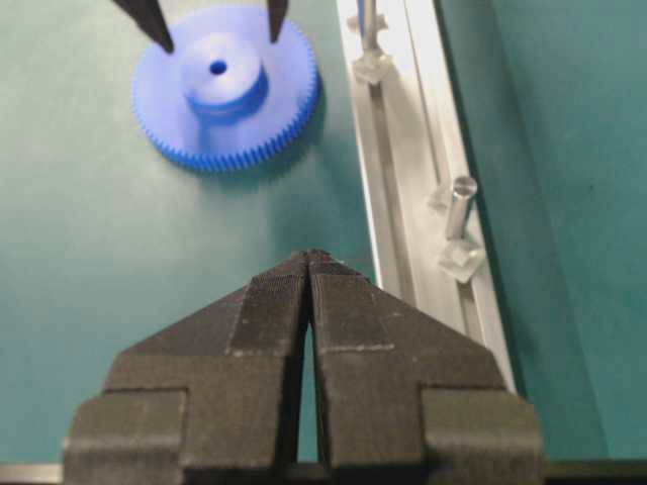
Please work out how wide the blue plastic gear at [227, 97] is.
About 120 millimeters
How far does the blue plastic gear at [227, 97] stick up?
About 27 millimeters
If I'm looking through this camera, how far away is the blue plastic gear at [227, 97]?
About 405 millimeters
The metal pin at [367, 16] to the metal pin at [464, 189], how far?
About 132 millimeters
